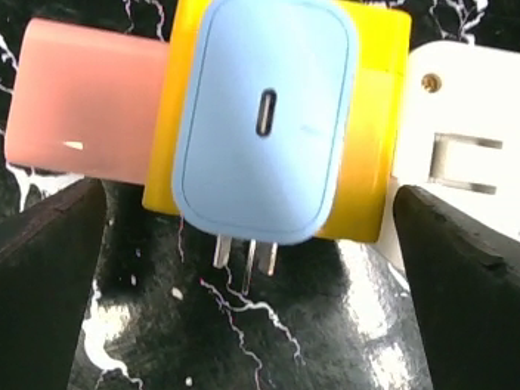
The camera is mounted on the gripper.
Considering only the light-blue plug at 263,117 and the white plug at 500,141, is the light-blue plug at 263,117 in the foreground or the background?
The foreground
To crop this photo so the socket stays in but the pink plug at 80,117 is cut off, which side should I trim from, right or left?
Left
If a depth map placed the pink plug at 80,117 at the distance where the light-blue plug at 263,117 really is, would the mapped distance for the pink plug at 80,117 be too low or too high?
Too low
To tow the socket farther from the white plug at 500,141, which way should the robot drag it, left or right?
Left
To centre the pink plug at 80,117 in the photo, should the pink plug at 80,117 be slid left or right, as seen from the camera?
Right
